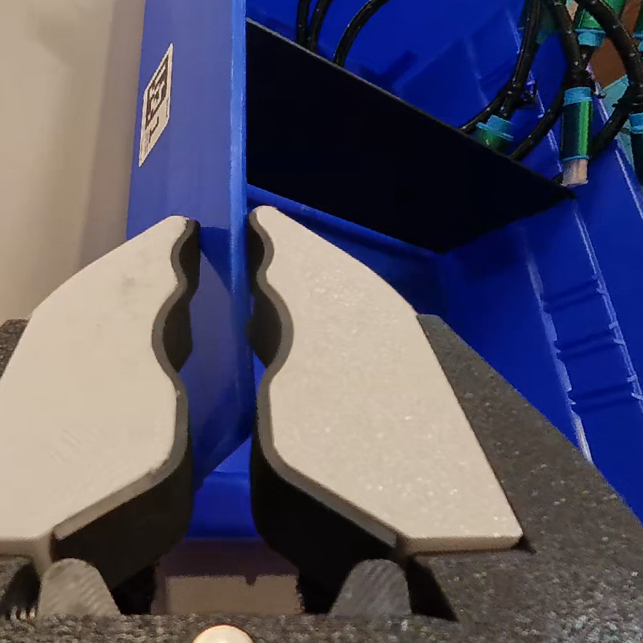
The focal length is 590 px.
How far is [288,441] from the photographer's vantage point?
0.251 ft

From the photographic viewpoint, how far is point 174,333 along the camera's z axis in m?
0.096

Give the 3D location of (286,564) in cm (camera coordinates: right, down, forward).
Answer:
(-1.5, 8.5, 22.0)

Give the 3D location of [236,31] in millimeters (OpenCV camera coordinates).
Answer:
(-22, -75, 142)

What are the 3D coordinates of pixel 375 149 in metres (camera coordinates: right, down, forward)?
(0.020, -0.073, 0.246)

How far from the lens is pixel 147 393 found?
7.9 centimetres

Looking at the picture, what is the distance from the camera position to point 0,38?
207mm

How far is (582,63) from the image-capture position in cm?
27.3

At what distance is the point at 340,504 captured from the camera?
7.0 centimetres

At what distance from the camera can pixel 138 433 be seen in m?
0.074

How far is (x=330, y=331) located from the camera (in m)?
0.094

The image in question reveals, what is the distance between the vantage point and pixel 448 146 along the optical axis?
0.819ft

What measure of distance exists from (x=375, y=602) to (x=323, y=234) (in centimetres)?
23.5
